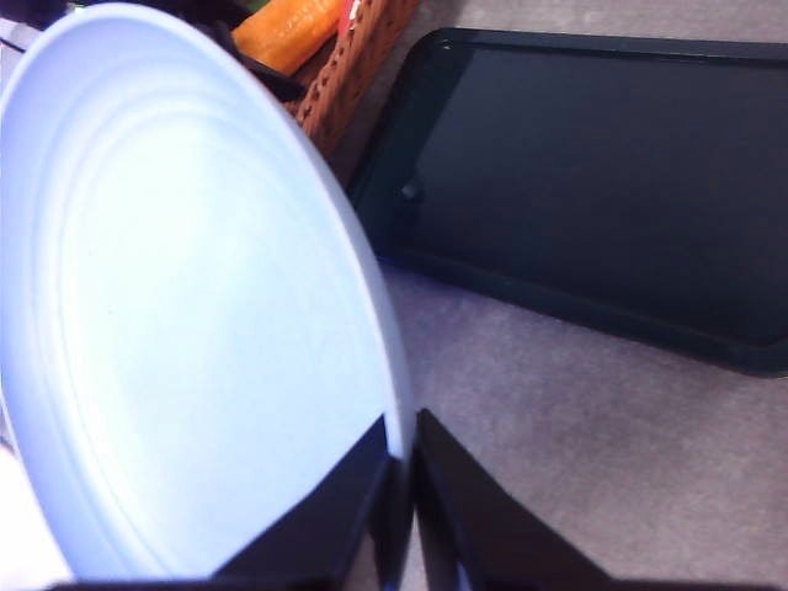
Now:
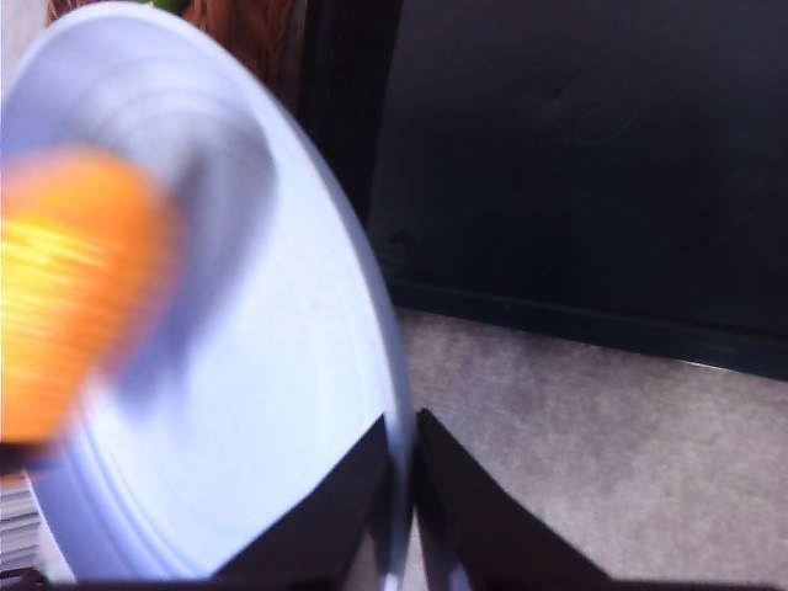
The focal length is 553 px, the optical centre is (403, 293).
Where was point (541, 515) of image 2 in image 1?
[494, 425]
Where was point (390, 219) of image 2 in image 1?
[432, 212]
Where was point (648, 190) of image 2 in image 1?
[616, 230]
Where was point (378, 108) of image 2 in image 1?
[443, 138]
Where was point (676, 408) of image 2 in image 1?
[603, 362]
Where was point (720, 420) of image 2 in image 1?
[629, 372]
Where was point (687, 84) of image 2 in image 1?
[652, 178]
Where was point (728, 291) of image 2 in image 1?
[650, 295]
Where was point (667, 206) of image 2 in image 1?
[626, 242]
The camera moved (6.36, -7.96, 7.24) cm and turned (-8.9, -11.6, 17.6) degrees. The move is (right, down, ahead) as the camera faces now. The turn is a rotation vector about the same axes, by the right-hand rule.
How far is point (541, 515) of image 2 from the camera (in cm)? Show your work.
Match in image 1: (494, 425)
Lens distortion: small
Corrected for the turn = (494, 425) rotated by (8.9, 11.6, -17.6) degrees = (635, 291)
Parallax in y = 291 - 515 = -224 px
Pixels from centre = 291 - 293 = -2 px
Depth = (focal length * move down - pixels from centre * move ahead) / parallax = (553 * (-7.96) - (-2) * 7.24) / (-224) = (-4401.88 - (-14.48)) / (-224) = -4387.4 / (-224) = 19.6 cm
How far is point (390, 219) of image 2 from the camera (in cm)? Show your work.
Match in image 1: (432, 212)
Lens distortion: small
Corrected for the turn = (432, 212) rotated by (8.9, 11.6, -17.6) degrees = (507, 96)
Parallax in y = 96 - 219 = -123 px
Pixels from centre = 96 - 293 = -197 px
Depth = (focal length * move down - pixels from centre * move ahead) / parallax = (553 * (-7.96) - (-197) * 7.24) / (-123) = (-4401.88 - (-1426.28)) / (-123) = -2975.6 / (-123) = 24.2 cm
